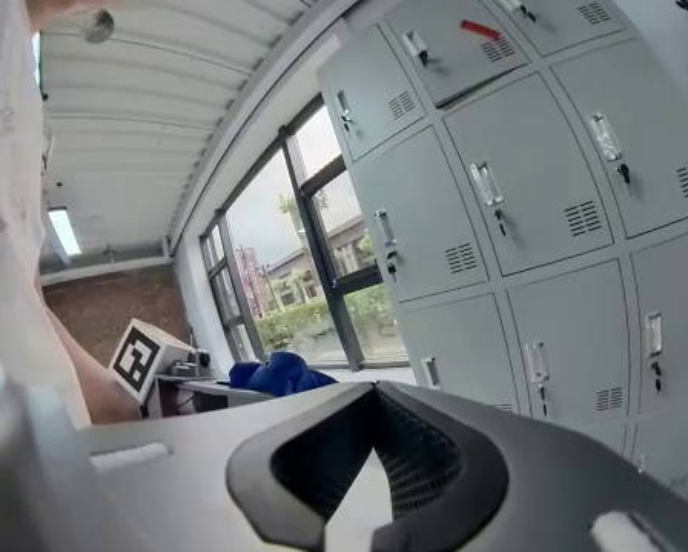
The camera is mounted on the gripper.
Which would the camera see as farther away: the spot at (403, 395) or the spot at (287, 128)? the spot at (287, 128)
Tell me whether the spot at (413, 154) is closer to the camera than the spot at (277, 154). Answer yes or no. yes
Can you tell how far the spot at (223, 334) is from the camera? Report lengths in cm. 378 cm
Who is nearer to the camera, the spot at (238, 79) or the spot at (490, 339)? the spot at (490, 339)
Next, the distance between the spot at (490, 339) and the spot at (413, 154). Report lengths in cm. 51 cm
